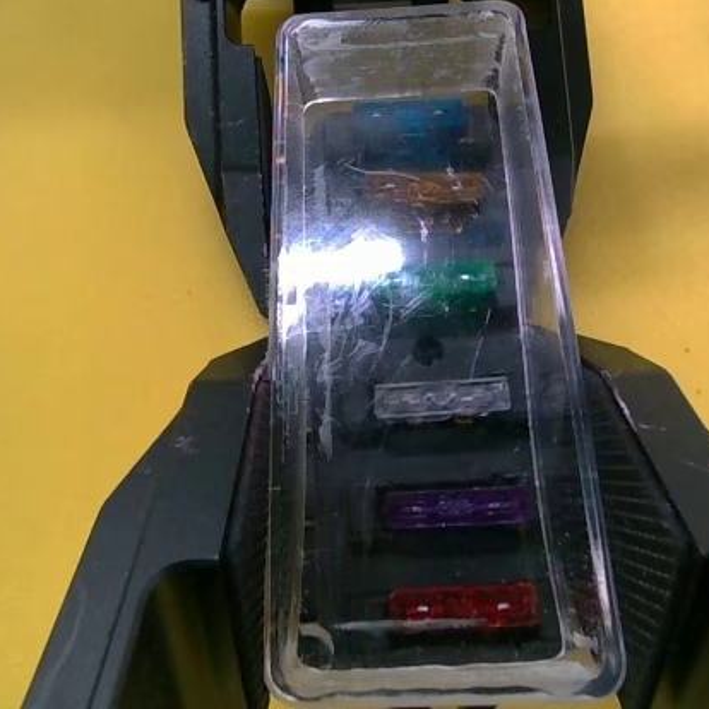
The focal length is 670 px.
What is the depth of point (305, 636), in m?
0.073
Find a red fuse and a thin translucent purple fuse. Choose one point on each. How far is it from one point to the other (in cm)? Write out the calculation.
Red fuse: at (509, 605), depth ~ 7.3 cm
Thin translucent purple fuse: at (482, 504), depth ~ 7.8 cm
Gap in the image plane ~ 1.0 cm
Depth gap = 7.8 - 7.3 = 0.5 cm
Straight-line distance = sqrt(gap in the image plane**2 + depth gap**2) = sqrt(1.0**2 + 0.5**2) = 1.1 cm
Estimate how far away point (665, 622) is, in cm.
6.2
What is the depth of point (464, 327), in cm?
8.7
